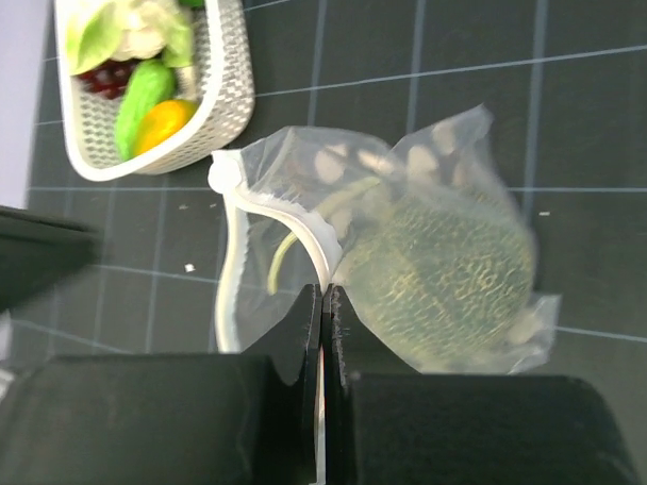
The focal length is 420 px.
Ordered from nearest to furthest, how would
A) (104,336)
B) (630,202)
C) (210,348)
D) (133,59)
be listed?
(630,202)
(210,348)
(133,59)
(104,336)

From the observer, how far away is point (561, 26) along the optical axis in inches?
13.18

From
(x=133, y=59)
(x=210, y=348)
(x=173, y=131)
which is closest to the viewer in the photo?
(x=173, y=131)

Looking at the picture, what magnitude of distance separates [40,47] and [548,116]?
798 millimetres

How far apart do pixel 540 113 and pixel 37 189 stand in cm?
72.5

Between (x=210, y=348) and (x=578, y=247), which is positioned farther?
(x=210, y=348)

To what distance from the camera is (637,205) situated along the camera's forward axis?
30.1cm

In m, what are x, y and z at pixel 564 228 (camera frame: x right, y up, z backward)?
(0.190, 0.011, -0.322)

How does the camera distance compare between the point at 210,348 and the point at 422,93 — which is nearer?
the point at 422,93

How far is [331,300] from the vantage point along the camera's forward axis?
12.5cm

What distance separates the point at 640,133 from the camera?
0.997ft

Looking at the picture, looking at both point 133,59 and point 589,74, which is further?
point 133,59

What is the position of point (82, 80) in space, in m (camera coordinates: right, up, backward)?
(-0.294, 0.198, -0.509)

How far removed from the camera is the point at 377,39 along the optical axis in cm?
41.2

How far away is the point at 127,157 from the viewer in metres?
0.513

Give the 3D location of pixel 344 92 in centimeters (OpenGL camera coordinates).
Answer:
(2.1, 15.4, -42.5)

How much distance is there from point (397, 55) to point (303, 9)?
13.3 cm

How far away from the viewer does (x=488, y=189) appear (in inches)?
13.62

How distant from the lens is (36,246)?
0.499ft

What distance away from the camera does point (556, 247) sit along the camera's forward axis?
12.76 inches

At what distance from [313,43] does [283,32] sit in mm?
45

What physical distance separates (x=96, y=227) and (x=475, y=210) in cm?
51.7

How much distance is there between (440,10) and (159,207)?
395mm
